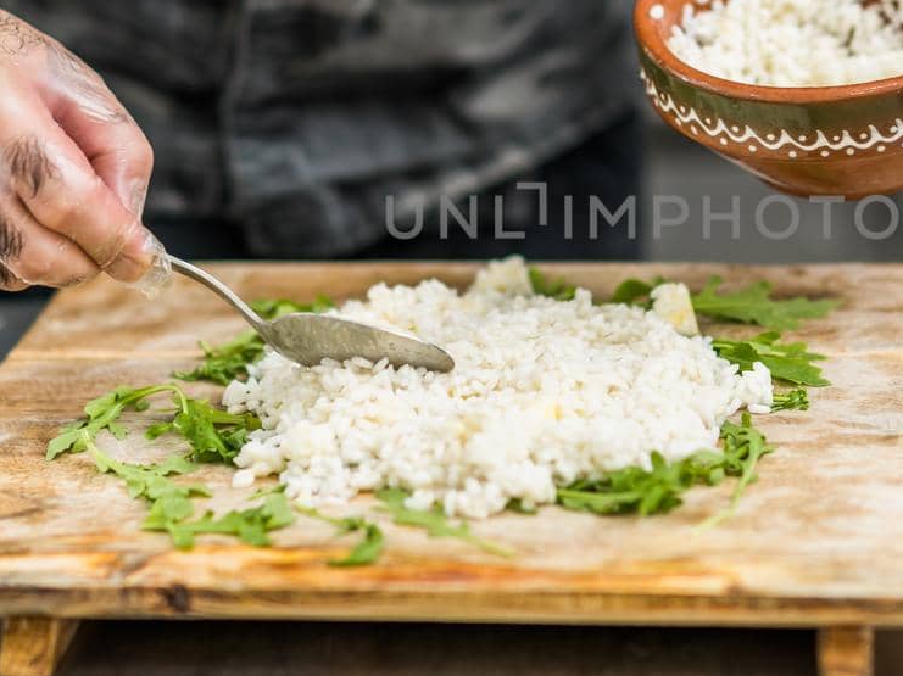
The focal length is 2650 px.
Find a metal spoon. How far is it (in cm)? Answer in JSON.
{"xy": [323, 331], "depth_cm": 94.1}
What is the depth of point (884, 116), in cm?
91.7
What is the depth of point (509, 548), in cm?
83.4
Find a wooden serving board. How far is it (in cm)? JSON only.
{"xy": [781, 556], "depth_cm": 82.7}
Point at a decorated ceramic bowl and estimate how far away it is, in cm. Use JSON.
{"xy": [837, 113], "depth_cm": 91.8}
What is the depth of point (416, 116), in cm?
120.0
